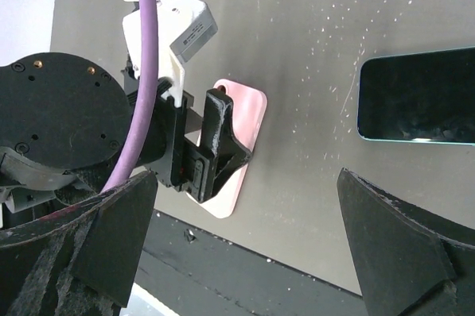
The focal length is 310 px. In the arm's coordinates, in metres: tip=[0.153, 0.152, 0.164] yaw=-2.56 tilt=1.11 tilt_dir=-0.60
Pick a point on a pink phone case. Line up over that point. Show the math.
Pink phone case: pixel (250, 100)
Spot straight below the gripper: (356, 172)
Gap right in the picture ~ -0.106 m
Gap up in the picture ~ 0.075 m
Picture right, in the arm's axes = (cos(yaw), sin(yaw)) = (cos(-2.56), sin(-2.56)) = (-0.836, -0.549)
Picture up, in the arm's axes = (-sin(yaw), cos(yaw)) = (0.549, -0.836)
Move = gap right * picture right + gap up * picture up = -0.106 * (-0.836, -0.549) + 0.075 * (0.549, -0.836) = (0.130, -0.005) m
New position = tip + move = (0.153, 0.152) + (0.130, -0.005) = (0.283, 0.147) m
Distance to move = sqrt(0.130**2 + (-0.005)**2) = 0.130 m
Lined up before the move (within 0.02 m)? 0.130 >= 0.02, so no
